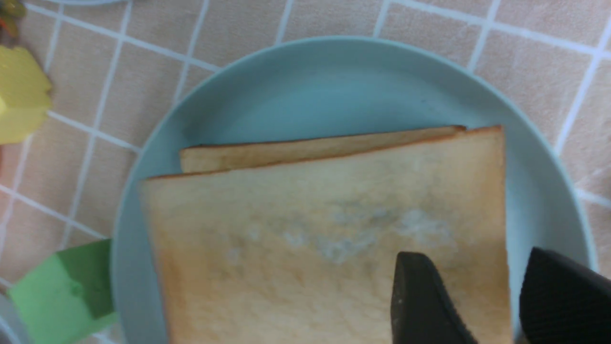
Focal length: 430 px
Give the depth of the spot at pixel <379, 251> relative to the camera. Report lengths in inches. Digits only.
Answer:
5.6
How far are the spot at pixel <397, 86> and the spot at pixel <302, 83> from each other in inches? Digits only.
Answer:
1.6
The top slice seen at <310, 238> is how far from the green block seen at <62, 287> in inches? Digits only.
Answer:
4.8
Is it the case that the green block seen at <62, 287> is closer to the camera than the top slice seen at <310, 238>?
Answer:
No.
